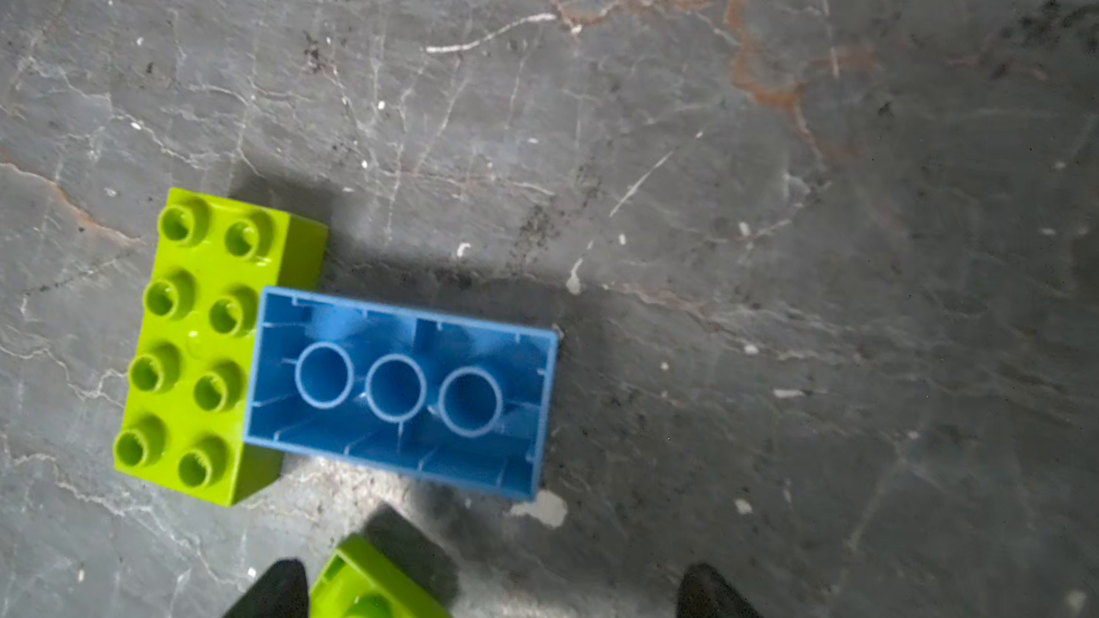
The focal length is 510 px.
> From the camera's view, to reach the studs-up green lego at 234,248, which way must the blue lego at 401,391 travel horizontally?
left
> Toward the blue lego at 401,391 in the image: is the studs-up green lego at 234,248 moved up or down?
down
